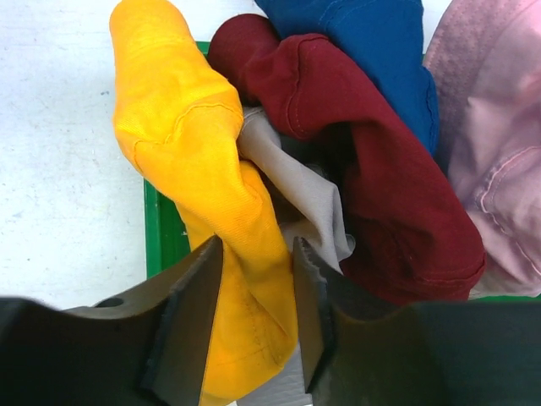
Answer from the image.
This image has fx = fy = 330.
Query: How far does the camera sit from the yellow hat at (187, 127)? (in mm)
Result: 136 millimeters
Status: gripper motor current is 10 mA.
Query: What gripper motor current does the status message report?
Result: The reported gripper motor current is 10 mA.
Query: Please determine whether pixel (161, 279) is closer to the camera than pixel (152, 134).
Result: Yes
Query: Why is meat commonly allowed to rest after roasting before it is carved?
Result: Resting allows the meat to retain more of its juices when it is carved.
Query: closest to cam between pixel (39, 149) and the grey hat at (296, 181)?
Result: The grey hat at (296, 181)
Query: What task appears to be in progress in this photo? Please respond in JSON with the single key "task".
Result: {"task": "picking up or placing a yellow fabric item at a green tray"}
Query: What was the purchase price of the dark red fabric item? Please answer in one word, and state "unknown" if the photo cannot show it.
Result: Unknown
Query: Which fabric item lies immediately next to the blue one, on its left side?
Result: The dark red one
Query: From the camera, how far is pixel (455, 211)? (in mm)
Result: 140 millimeters
